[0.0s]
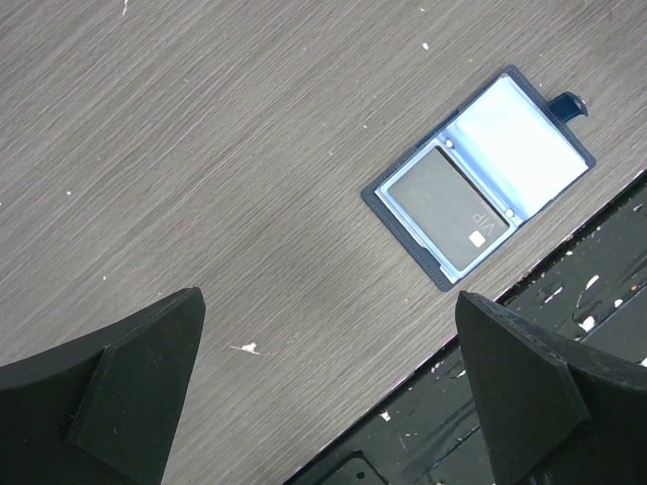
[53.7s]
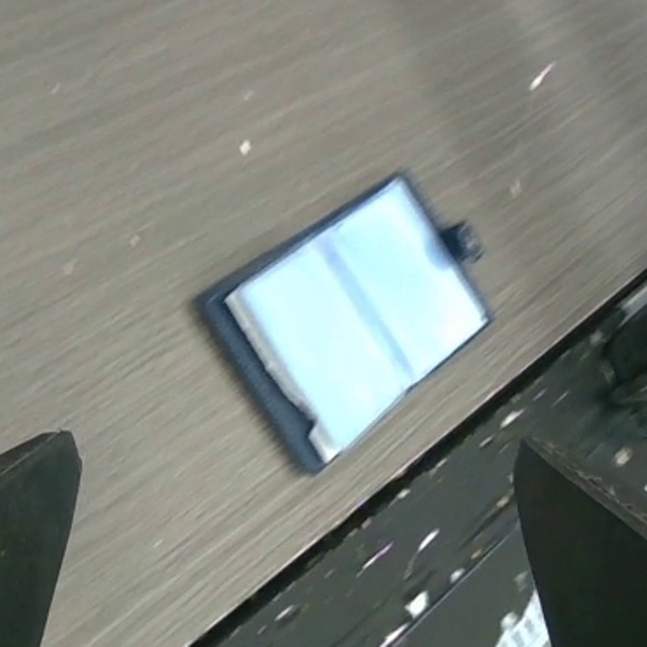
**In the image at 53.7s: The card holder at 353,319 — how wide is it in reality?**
To grasp the card holder at 353,319, the gripper must open about 10.0 cm.

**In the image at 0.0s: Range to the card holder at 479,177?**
The card holder at 479,177 is at a depth of 33.6 cm.

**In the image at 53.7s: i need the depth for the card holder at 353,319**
From the lens, the card holder at 353,319 is about 39.3 cm away.

